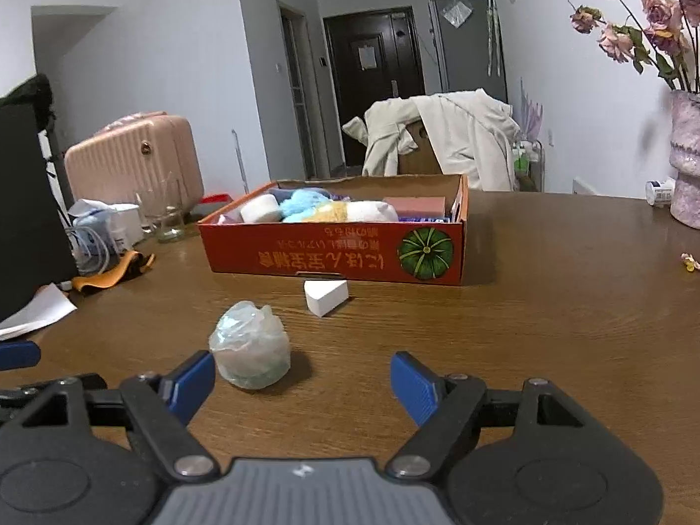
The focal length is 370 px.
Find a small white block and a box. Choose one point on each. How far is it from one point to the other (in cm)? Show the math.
Small white block: at (323, 294), depth ≈ 35.7 cm
Box: at (414, 253), depth ≈ 36.8 cm
Difference across the image ≈ 10.3 cm
Depth difference = 36.8 - 35.7 = 1.1 cm
Total distance = √(difference across the image² + depth difference²) = √(10.3² + 1.1²) = 10.4 cm
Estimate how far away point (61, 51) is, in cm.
296.8
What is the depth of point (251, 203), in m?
0.54
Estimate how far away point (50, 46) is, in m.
2.96
